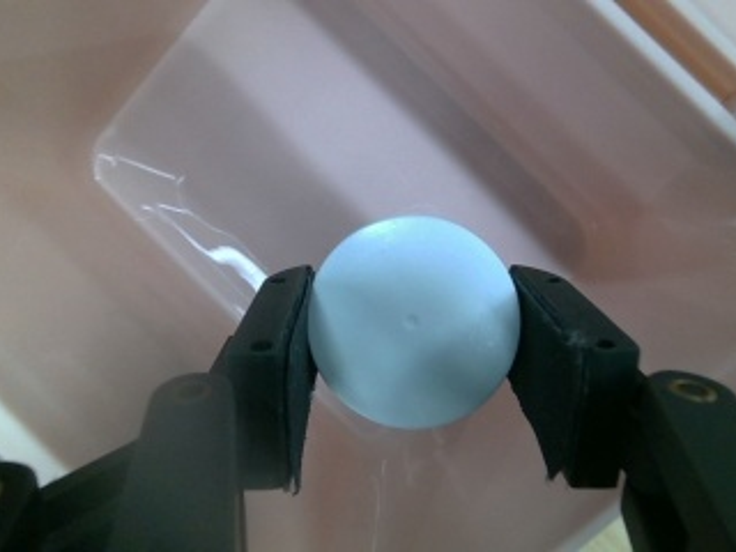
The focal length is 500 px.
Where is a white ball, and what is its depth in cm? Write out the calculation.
Pixel: (412, 320)
Edge pixels: (414, 217), (414, 428)
Apparent size = 428 - 217 = 211 px
True size: about 3.8 cm
Distance from the camera = focal length * true size / apparent size = 500 * 3.8 / 211 = 9.0 cm
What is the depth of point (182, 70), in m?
0.227
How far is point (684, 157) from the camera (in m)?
0.116
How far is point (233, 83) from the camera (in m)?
0.226
